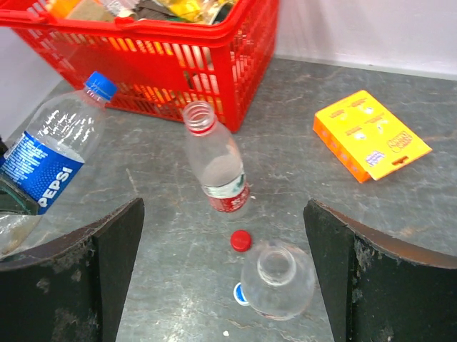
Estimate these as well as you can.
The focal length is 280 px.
Plotting raw top-origin pixel (x, y) centers on a standard y-up chart, which point sits nearer the chart's bottom, the blue-labelled bottle at <62, 135> or the red cap at <240, 240>? the blue-labelled bottle
To set a block down between the red cap at <240, 240> and the blue cap at <97, 82> in the image, which side of the blue cap at <97, 82> should it go on, left or right? right
Between the claim that the red cap at <240, 240> is further left than the blue cap at <97, 82> and the claim that the blue cap at <97, 82> is further left than the red cap at <240, 240>, which is mistaken, the first claim or the second claim? the first claim
Printing this photo line by line beginning at the top, would the blue cap at <97, 82> start printing earlier than the blue-labelled bottle at <62, 135>? yes
When the wrist drifts left in the image from above the nearly plain bottle at <213, 152>, is it going away from or toward the blue-labelled bottle at <62, 135>? toward
If the blue-labelled bottle at <62, 135> were pushed directly toward the centre of the photo, which way would it move in the image, right or left? right
